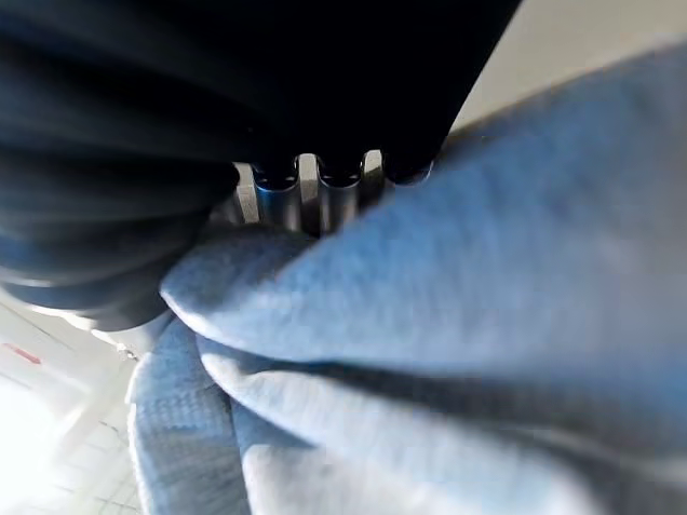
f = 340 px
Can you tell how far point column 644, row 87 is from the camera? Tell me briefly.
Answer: I'd estimate 6.8 cm.
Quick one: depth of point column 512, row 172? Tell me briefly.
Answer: Its depth is about 6.9 cm.
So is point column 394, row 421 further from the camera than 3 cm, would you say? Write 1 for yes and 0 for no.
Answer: 1
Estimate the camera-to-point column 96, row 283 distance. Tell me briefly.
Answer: Looks like 7.0 cm.
